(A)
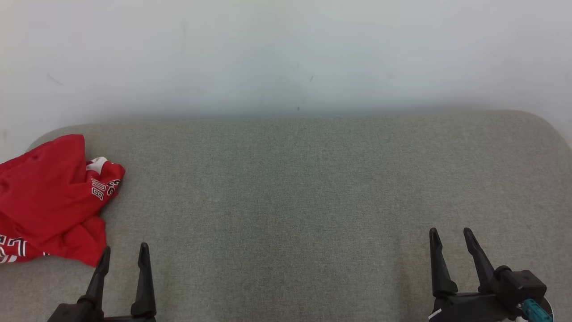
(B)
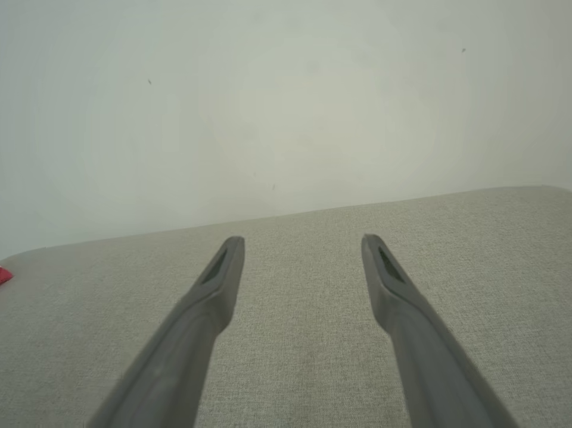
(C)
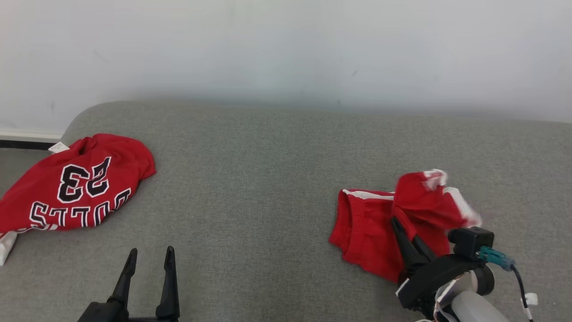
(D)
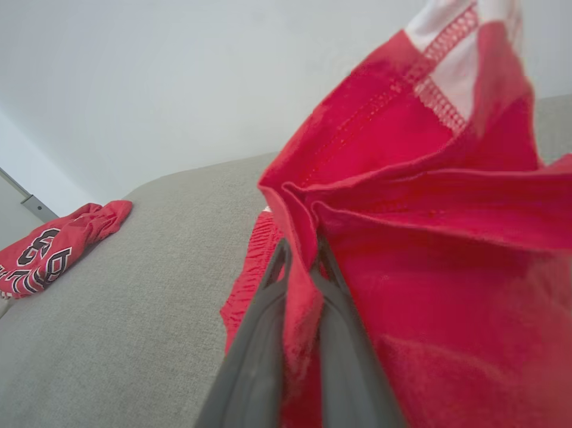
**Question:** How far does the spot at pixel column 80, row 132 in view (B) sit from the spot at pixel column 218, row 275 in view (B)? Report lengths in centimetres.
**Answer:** 70.8 cm

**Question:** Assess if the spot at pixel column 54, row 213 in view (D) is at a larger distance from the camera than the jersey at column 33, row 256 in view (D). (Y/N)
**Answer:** Y

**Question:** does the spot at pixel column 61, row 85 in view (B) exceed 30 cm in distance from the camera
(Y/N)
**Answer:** Y

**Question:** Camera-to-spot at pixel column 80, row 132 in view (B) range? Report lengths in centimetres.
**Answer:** 64.4 cm

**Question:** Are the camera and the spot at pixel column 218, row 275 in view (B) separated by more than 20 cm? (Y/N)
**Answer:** N

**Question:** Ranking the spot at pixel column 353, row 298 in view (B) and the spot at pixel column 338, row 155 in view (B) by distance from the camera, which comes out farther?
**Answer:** the spot at pixel column 338, row 155 in view (B)

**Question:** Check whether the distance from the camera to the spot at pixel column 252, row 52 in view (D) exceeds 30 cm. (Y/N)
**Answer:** Y

